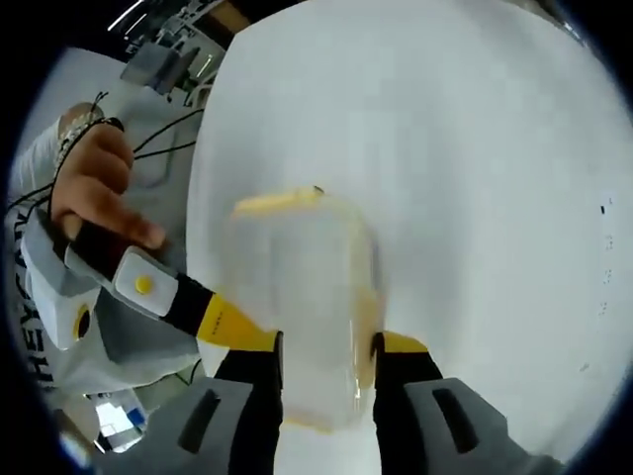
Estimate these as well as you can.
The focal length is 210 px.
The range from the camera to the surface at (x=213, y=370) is 26.1 cm.
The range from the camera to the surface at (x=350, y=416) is 17.8 cm.
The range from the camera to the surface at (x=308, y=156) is 20.1 cm.
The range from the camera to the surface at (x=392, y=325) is 16.9 cm.
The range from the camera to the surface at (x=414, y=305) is 16.3 cm.
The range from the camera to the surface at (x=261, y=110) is 22.8 cm.
